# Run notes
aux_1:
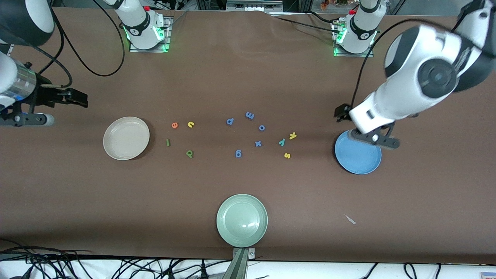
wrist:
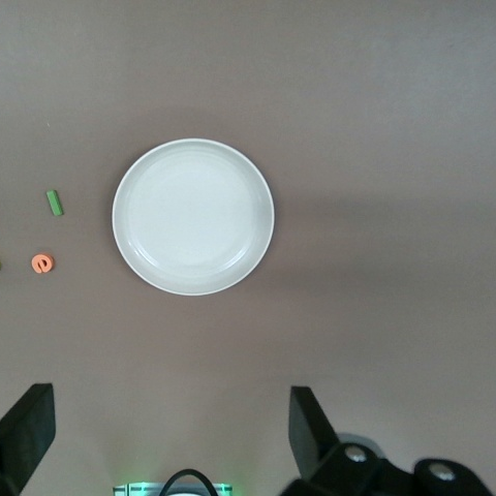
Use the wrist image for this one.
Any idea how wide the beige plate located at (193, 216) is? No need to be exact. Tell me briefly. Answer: 20cm wide.
